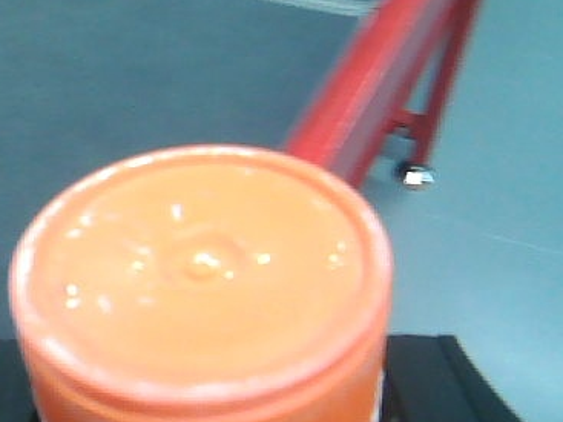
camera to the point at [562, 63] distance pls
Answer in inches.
Looks like 73.0in.
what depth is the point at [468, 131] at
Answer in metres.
I'd say 1.675m.
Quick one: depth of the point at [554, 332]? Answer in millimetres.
Maybe 1364mm.
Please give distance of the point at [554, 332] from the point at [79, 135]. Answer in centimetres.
Close to 105.5cm.
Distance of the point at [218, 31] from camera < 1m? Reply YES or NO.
YES
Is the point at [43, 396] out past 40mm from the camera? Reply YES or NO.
YES
